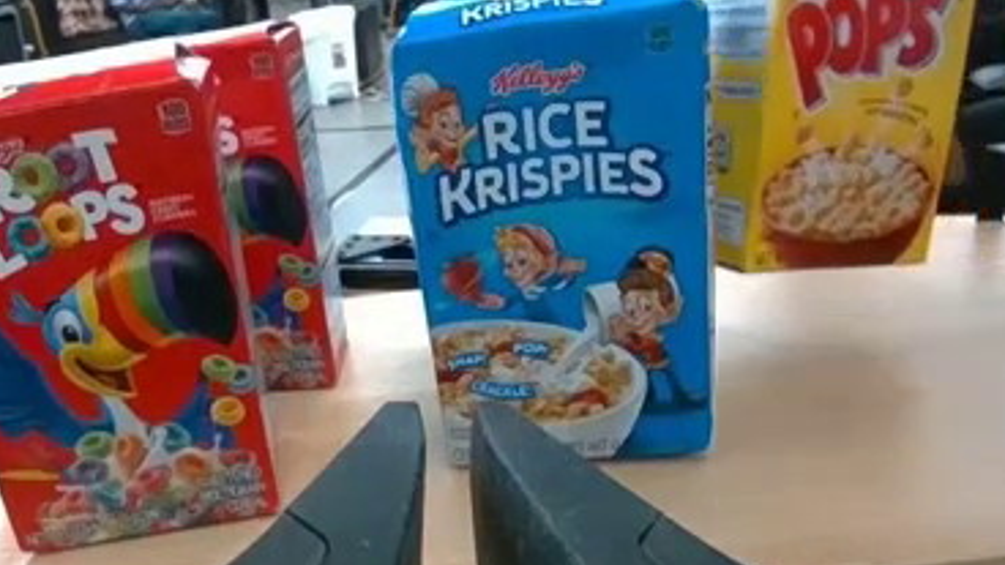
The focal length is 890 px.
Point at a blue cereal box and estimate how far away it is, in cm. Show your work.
Location: (547, 66)
Edge pixels: (414, 218), (706, 209)
Apparent size = √((706 − 414)² + (218 − 209)²) = 292 px
True size ≈ 7.2 cm
Distance from the camera = focal length × true size ÷ apparent size = 890 × 7.2 ÷ 292 = 21.9 cm
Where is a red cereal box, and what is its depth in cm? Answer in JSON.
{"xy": [50, 156], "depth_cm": 19.9}
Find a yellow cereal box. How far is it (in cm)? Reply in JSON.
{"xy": [839, 42], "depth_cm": 27.3}
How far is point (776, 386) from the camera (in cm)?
27.4
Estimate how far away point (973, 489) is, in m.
0.218
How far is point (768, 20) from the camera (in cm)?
27.0
